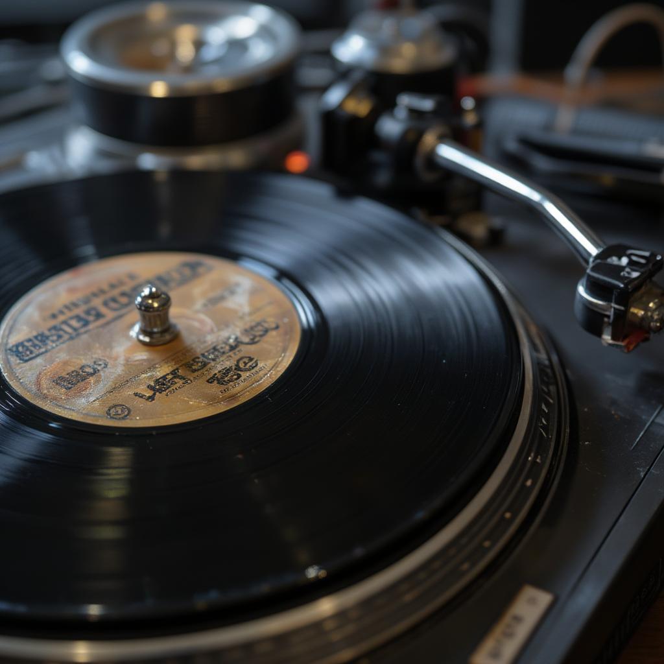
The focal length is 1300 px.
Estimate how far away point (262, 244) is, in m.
0.548
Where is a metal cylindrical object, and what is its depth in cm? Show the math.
Pixel: (154, 317)
Edge pixels: (150, 283), (156, 345)
Apparent span = sqrt((156 - 150)**2 + (345 - 283)**2) = 62 px
True span ~ 2.4 cm
Distance = focal length * true span / apparent span = 1300 * 2.4 / 62 = 50.3 cm
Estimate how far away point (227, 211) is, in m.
0.566
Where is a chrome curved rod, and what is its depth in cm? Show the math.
Pixel: (521, 194)
Edge pixels: (436, 142), (602, 248)
Apparent span = sqrt((602 - 436)**2 + (248 - 142)**2) = 197 px
True span ~ 7.9 cm
Distance = focal length * true span / apparent span = 1300 * 7.9 / 197 = 52.1 cm
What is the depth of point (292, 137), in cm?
64.0
